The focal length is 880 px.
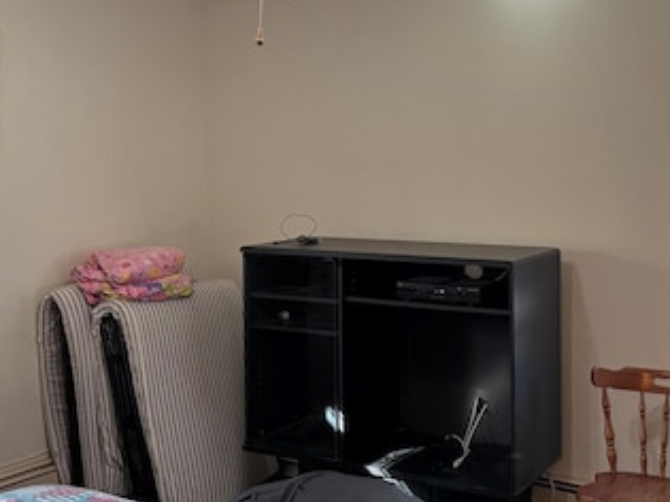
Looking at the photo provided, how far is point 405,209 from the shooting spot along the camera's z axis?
3822 mm

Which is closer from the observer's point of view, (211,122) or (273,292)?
(273,292)

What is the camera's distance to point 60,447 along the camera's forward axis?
147 inches

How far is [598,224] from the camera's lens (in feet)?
11.0

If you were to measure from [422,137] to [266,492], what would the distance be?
219 cm

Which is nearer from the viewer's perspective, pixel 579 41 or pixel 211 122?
pixel 579 41

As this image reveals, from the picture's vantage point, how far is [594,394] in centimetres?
342

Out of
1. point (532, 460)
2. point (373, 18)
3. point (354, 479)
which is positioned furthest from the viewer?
point (373, 18)

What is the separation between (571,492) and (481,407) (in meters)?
0.49

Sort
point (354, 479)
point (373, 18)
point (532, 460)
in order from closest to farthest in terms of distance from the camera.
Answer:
1. point (354, 479)
2. point (532, 460)
3. point (373, 18)

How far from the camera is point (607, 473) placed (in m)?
3.08

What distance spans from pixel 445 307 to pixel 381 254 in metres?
0.32

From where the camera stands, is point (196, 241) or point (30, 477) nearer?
point (30, 477)

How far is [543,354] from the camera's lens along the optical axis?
3300 millimetres

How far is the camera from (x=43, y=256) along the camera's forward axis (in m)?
3.74

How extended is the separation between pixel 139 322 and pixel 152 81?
120cm

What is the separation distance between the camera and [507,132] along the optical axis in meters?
3.53

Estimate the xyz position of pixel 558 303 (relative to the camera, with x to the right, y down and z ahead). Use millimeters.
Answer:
(881, 204, 3427)

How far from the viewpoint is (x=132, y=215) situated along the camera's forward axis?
13.4ft

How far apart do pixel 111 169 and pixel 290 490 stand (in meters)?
2.49

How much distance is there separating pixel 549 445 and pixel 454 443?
39 cm

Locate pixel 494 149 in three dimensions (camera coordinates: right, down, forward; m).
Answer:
(0.66, -0.42, 3.57)

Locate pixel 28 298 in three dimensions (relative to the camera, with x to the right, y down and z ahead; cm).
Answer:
(-125, 19, 370)
